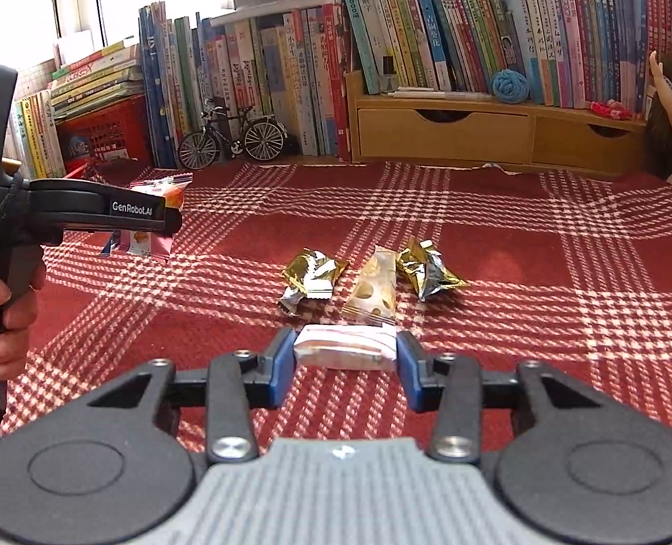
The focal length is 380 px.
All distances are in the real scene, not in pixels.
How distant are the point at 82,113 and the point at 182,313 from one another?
0.557m

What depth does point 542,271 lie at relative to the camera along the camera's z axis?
29.0cm

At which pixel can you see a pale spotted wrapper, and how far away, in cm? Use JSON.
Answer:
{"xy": [375, 290], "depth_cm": 26.5}

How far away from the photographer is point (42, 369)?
0.244 metres

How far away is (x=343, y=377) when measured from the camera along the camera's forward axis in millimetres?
232

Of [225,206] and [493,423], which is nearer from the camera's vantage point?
[493,423]

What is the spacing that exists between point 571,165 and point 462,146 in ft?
0.534

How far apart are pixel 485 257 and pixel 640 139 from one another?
352mm

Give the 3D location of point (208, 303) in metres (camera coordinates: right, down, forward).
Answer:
(-0.103, 0.026, 0.300)

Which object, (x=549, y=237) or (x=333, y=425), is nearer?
(x=333, y=425)

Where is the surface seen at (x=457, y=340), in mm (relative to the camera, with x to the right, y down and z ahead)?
(80, 46, 243)

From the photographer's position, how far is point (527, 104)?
43.6 centimetres

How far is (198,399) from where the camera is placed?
8.7 centimetres

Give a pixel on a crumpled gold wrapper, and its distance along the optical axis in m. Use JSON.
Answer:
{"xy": [427, 270], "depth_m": 0.263}

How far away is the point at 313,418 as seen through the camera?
209mm

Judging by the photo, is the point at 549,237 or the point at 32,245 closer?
the point at 32,245

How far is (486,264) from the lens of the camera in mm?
306

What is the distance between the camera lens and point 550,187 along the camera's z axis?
40.7cm

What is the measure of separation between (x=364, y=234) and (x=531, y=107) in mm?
302
